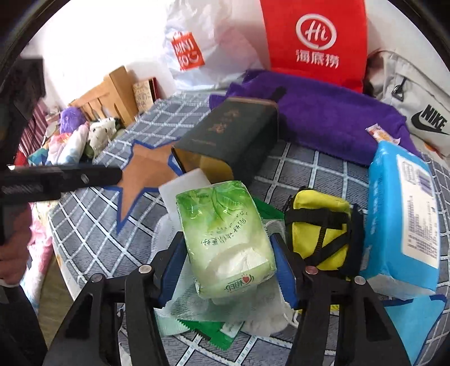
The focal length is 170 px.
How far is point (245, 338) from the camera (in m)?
0.107
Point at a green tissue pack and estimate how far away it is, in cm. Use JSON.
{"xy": [230, 253], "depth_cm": 9.5}
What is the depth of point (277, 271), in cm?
9.1
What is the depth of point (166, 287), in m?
0.071
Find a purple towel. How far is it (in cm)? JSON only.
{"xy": [324, 117], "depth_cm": 24.9}
